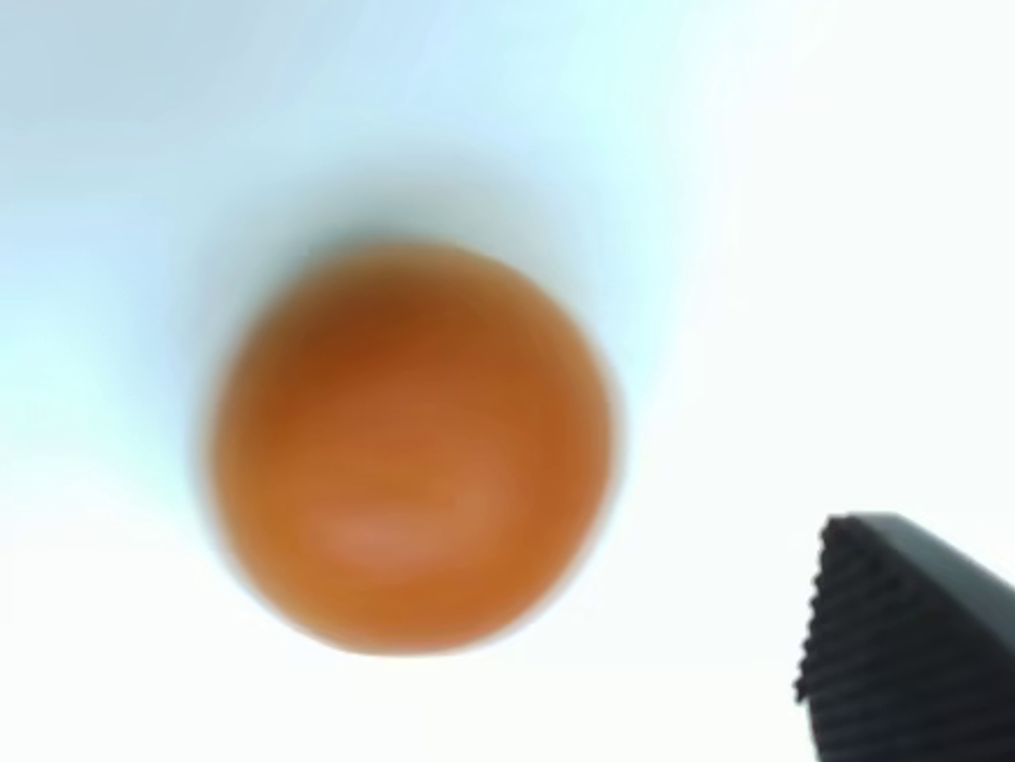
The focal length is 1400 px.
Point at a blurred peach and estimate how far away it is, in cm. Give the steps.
Pixel: (410, 445)
Edges: (301, 624), (520, 275)
Span in pixels = sqrt((520 - 301)^2 + (624 - 275)^2) = 412 px
Real span ≈ 6.8 cm
Depth = focal length * real span / span in pixels = 1400 * 6.8 / 412 = 23.1 cm
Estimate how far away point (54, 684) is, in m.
0.244
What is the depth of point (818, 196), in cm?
23.7
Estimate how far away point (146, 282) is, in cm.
24.1
